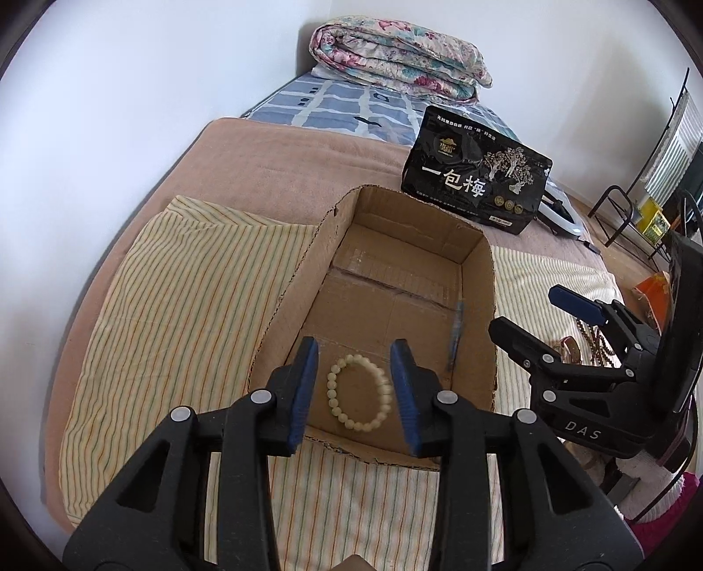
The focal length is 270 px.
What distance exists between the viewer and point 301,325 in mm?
242

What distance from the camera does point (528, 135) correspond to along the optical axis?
132.7cm

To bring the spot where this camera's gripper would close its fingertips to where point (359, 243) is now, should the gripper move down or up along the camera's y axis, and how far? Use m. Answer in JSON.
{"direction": "up", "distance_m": 0.074}

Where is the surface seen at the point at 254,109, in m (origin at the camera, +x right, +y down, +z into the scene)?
(-0.259, -0.442, 0.580)

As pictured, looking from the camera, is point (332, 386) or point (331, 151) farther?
point (331, 151)

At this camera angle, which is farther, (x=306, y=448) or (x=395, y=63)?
(x=395, y=63)

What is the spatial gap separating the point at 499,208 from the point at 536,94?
60.25 inches

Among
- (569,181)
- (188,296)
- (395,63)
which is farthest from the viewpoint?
(569,181)

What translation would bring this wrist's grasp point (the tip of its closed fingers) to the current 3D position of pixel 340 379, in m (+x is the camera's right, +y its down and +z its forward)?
(-0.010, 0.053, 0.091)

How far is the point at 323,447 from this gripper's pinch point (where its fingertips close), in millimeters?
123

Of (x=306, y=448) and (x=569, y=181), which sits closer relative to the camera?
(x=306, y=448)

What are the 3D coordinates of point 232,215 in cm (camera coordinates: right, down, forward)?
(-15.1, -7.8, 31.0)

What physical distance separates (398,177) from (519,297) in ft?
0.908

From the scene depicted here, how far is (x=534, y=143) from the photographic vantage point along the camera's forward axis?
53.74 inches

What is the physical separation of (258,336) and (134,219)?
260 millimetres

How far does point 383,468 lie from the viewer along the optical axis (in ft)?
0.610

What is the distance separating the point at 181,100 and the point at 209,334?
1.297 ft

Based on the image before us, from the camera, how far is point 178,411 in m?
0.064

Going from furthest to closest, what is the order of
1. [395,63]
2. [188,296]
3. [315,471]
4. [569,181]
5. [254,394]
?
[569,181] > [395,63] > [188,296] > [315,471] > [254,394]

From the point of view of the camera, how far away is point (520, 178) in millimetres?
359

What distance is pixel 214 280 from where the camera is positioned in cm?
25.3

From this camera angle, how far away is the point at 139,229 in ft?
0.895

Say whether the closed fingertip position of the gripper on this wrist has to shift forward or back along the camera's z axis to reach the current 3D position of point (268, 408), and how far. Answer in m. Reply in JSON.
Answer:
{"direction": "back", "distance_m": 0.059}

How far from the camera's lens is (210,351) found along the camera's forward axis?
8.43 inches

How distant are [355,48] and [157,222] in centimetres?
96.7

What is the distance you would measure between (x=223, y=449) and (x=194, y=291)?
0.229 meters

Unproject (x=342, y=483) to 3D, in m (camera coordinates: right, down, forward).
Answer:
(-0.008, 0.168, 0.174)
